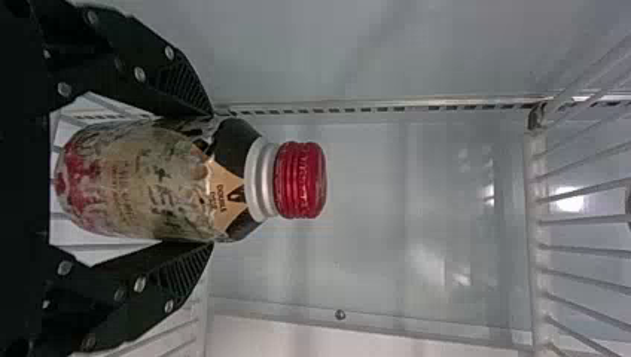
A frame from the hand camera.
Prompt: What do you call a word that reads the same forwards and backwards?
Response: A word that reads the same in both directions is called a palindrome.

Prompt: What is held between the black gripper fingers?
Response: A bottle with a red cap

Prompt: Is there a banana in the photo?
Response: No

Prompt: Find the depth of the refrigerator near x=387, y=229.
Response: 29.2 cm

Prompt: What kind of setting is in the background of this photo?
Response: A white interior with wire racks

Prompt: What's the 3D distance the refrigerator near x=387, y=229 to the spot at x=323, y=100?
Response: 12.9 cm

